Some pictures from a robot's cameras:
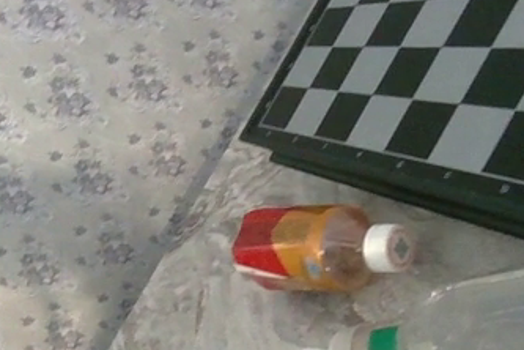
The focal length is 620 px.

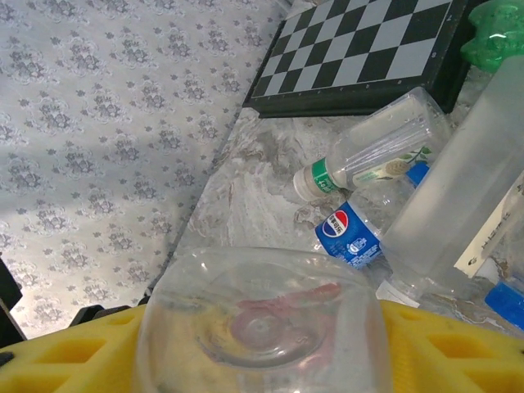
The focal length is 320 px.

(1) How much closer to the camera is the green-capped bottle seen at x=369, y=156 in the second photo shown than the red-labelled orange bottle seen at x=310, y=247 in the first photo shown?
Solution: 108 millimeters
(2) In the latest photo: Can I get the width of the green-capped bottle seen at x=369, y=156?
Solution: Approximately 62 millimeters
